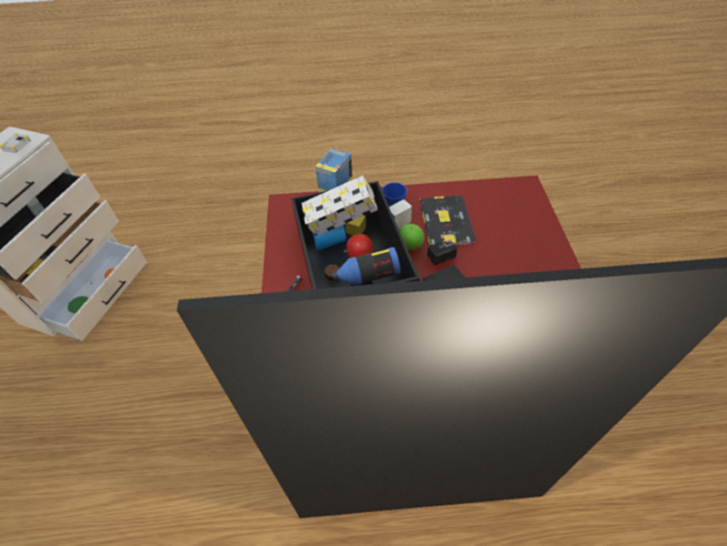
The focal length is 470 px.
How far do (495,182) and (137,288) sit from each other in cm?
189.5

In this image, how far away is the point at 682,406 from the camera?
78.62 inches

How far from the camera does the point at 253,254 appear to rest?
8.532ft

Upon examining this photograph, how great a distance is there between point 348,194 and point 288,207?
0.321 m

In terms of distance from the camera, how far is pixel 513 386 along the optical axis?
3.269ft

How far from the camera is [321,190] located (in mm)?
1438

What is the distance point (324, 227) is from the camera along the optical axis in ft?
4.274

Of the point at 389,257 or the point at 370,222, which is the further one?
the point at 370,222

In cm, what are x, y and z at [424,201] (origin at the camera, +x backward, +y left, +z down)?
(-149.8, -19.4, -22.6)

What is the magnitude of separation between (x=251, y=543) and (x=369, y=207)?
4.311 feet

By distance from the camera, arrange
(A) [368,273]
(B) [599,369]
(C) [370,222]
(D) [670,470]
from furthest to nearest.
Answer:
(D) [670,470]
(C) [370,222]
(A) [368,273]
(B) [599,369]

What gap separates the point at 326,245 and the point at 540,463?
930 mm

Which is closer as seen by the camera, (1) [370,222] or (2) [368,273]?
(2) [368,273]

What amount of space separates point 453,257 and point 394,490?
2.657 ft

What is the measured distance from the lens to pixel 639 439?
191.7 cm

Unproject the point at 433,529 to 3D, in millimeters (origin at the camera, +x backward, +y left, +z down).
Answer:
(-1735, -255, 937)

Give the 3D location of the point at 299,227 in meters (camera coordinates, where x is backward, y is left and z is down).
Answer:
(-1.291, 0.175, -0.125)

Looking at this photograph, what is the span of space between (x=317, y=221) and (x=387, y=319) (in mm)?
582

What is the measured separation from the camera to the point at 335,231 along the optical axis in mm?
1345

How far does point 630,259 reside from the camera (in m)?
2.502

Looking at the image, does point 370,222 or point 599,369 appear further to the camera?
point 370,222

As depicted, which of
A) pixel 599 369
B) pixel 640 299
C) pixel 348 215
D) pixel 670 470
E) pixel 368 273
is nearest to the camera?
pixel 640 299

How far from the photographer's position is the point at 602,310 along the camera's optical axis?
78.9cm
